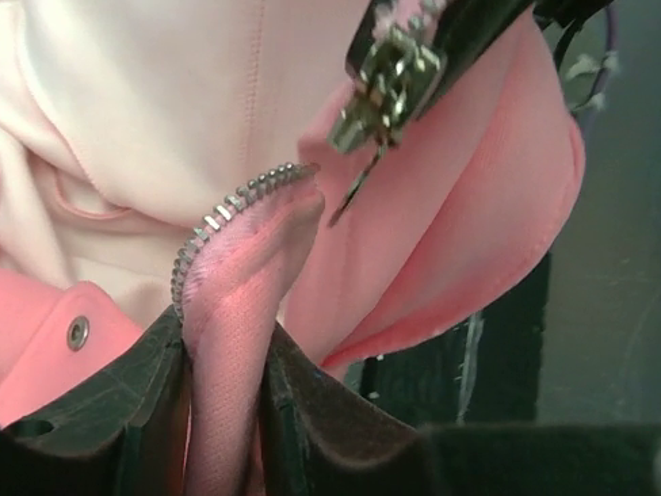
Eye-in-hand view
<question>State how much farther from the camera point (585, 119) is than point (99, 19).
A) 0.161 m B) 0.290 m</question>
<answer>A</answer>
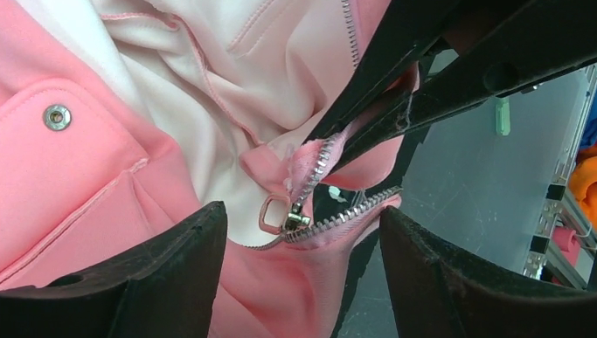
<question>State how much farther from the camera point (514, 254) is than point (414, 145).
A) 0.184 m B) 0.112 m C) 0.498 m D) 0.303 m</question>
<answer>A</answer>
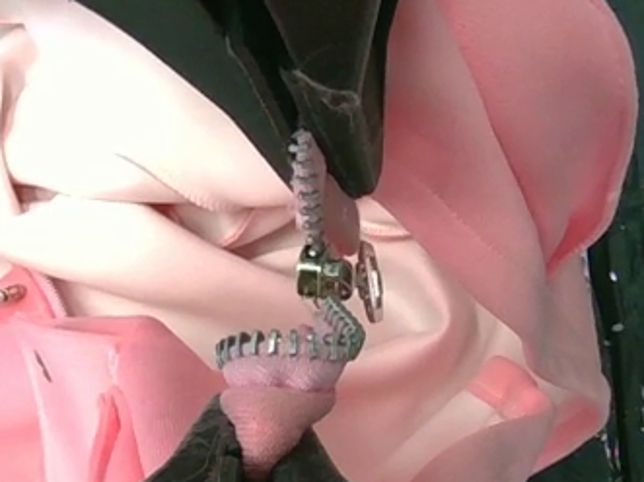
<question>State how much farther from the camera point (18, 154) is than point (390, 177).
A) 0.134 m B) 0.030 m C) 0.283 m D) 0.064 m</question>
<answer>C</answer>
